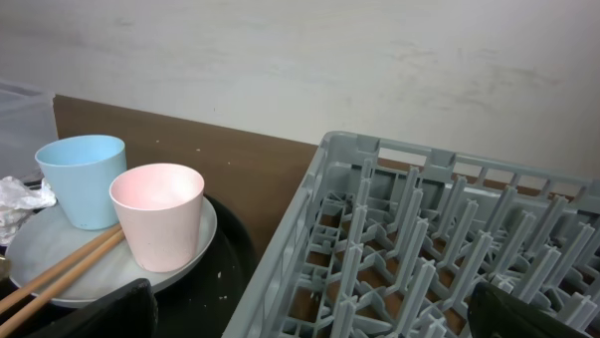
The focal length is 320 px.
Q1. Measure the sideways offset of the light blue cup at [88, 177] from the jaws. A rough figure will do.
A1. 0.21m left

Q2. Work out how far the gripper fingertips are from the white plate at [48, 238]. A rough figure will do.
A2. 0.35m

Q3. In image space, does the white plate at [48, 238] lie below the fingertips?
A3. No

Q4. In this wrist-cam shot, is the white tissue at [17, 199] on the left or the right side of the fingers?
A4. Left

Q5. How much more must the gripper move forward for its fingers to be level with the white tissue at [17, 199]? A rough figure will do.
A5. 0.21m

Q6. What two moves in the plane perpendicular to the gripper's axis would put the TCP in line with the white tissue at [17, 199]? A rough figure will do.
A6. 0.29m left and 0.08m down

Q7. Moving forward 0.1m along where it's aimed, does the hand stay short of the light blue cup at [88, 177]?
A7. Yes

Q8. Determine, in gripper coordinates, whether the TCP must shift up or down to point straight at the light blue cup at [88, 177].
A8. Down

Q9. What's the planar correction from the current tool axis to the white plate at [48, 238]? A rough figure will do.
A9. 0.26m left and 0.12m down

